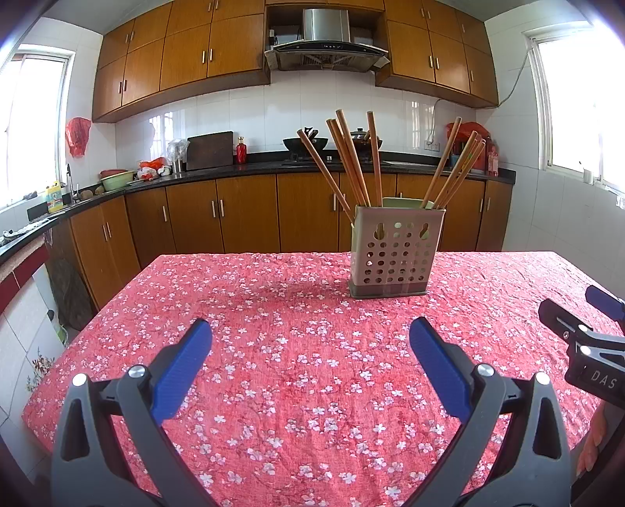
- range to the point at (353,83): 5 ft
- Distance (the point at (423,107), the point at (251,220)): 6 ft
- the point at (303,192) camera distance: 5 ft
